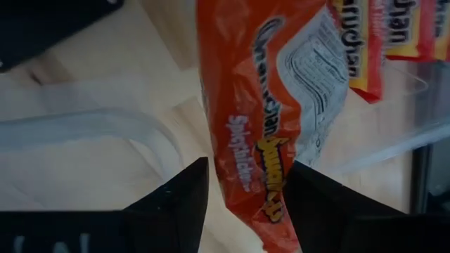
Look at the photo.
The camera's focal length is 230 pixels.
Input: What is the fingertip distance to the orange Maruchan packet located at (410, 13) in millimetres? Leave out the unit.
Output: 176
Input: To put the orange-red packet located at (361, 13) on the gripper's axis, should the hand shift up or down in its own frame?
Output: up
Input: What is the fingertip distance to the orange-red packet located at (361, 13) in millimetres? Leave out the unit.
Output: 142
